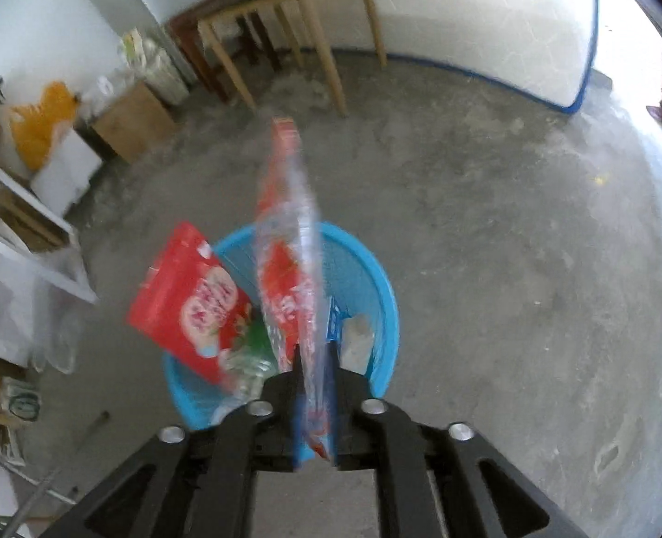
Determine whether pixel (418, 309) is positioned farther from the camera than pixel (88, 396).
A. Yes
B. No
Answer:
B
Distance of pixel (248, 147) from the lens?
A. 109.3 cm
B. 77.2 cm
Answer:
B
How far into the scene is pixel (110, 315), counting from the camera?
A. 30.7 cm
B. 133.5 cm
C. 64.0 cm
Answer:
C
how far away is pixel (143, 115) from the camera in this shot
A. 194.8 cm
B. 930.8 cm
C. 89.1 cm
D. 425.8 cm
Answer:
C
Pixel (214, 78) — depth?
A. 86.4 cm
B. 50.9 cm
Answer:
A
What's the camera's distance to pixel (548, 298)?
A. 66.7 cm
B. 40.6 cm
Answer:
B
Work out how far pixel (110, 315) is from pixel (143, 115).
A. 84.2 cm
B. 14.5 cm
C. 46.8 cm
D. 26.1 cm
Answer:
A
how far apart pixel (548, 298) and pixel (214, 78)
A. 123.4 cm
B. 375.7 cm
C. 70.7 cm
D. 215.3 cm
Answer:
A
